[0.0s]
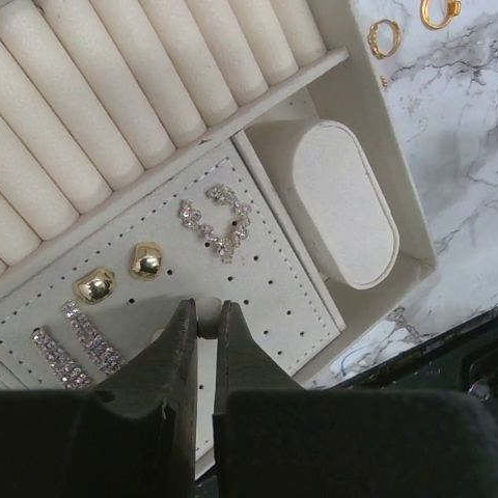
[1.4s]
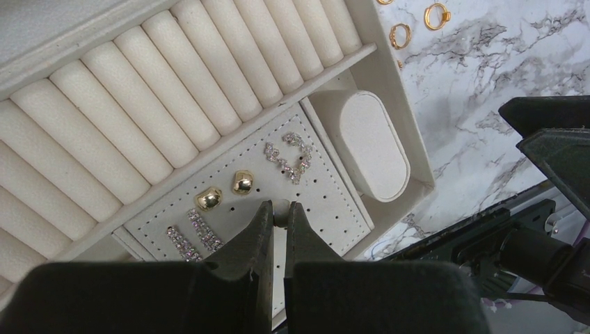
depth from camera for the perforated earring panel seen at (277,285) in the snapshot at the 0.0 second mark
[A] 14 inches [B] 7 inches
[B] 7 inches
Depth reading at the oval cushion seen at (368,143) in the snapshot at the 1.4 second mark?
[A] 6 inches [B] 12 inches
[A] 6 inches
